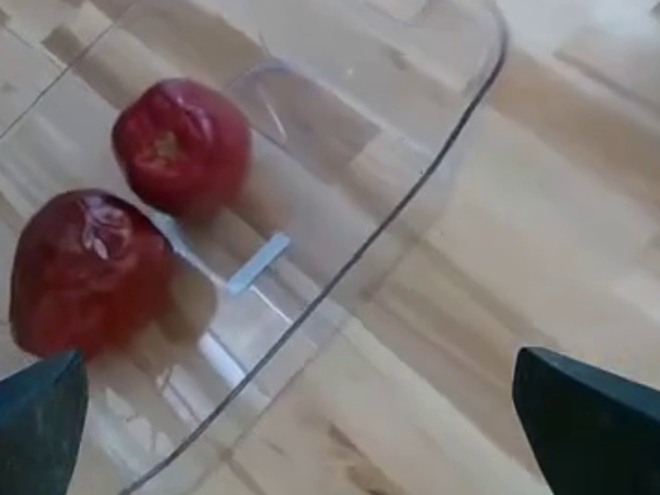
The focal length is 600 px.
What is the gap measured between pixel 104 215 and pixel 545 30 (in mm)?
255

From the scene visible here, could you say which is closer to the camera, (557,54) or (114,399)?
(114,399)

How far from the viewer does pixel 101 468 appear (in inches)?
11.39

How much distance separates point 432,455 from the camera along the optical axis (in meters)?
0.275

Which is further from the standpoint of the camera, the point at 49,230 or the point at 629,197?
the point at 629,197

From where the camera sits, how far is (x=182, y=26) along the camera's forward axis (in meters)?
0.385

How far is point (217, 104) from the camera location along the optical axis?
0.283 m

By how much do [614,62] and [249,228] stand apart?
0.685ft

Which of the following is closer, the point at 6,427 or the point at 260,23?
the point at 6,427

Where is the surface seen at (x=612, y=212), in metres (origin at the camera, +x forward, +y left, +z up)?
(0.306, -0.133, 0.016)

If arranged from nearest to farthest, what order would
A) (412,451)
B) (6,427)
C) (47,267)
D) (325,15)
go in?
(6,427), (47,267), (412,451), (325,15)

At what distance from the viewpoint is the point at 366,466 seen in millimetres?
276

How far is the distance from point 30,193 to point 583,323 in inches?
12.38

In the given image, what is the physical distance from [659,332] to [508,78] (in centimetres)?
14.9

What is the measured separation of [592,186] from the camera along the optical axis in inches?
12.28

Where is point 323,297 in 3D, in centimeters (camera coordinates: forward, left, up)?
(30.8, 0.4, -2.6)

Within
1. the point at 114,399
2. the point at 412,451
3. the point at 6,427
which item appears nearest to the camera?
the point at 6,427

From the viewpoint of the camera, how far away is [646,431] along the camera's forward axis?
8.0cm

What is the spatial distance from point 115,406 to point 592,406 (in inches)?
10.41

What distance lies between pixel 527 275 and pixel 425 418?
3.31 inches

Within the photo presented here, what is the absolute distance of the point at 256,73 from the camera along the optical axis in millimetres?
364

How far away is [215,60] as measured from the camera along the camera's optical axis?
372 millimetres

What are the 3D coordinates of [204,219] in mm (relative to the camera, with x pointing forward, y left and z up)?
(333, 71, 15)
